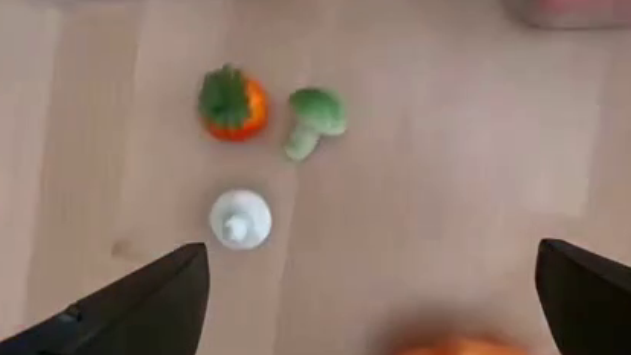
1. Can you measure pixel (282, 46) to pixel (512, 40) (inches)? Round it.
5
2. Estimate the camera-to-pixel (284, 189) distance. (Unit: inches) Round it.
10
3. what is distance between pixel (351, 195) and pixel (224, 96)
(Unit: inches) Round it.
3
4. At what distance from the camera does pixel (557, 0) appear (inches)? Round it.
9
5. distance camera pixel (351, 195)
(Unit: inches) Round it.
10
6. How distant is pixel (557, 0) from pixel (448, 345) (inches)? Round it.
7
